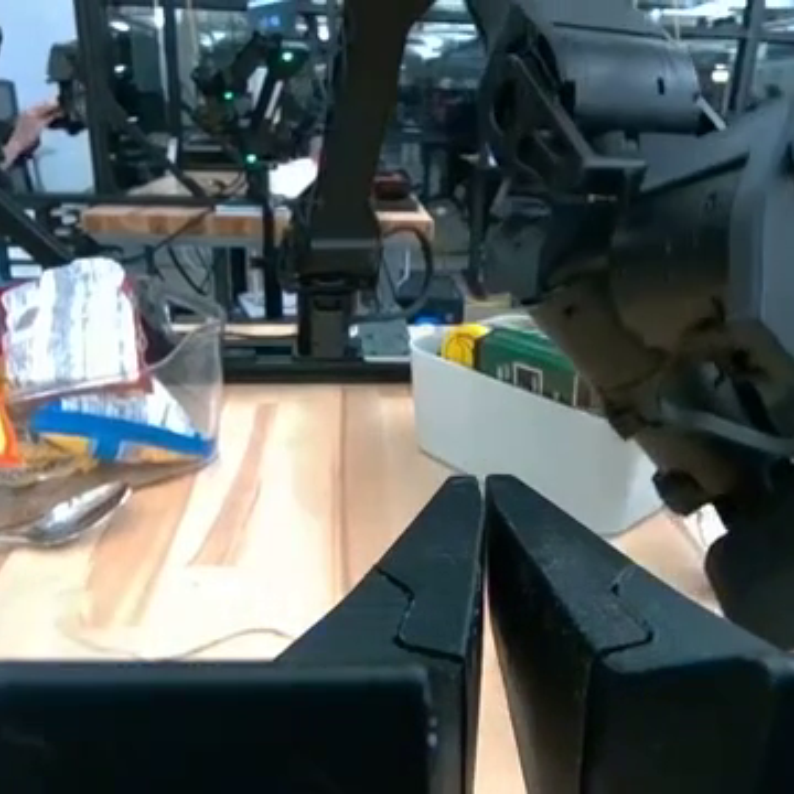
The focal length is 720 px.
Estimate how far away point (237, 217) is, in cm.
161.6
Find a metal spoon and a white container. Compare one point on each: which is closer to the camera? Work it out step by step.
Metal spoon: at (82, 514), depth ≈ 42.9 cm
White container: at (499, 431), depth ≈ 47.4 cm
Comparison: 42.9 < 47.4
Closer to the camera: metal spoon
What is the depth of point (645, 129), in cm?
25.5
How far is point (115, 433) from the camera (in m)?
0.467
